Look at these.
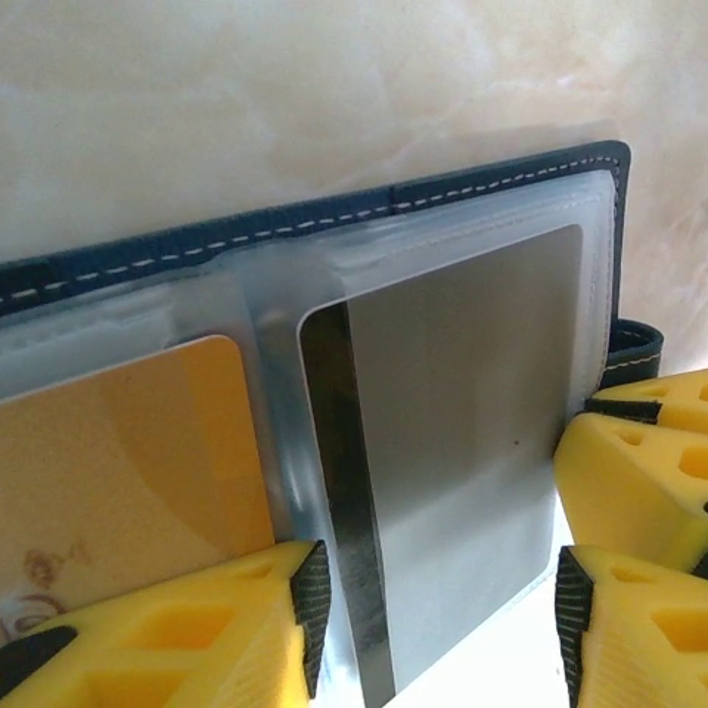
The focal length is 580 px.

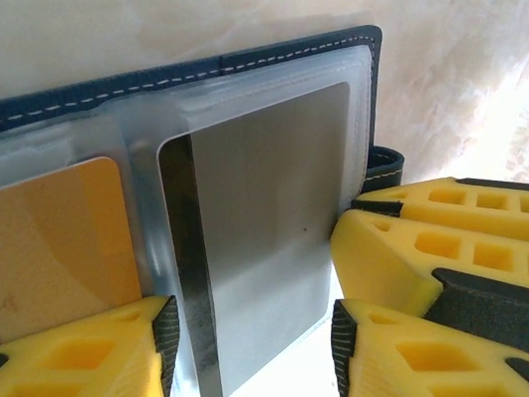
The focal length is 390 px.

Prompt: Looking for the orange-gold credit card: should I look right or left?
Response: left

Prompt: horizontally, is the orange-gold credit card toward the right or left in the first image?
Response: left

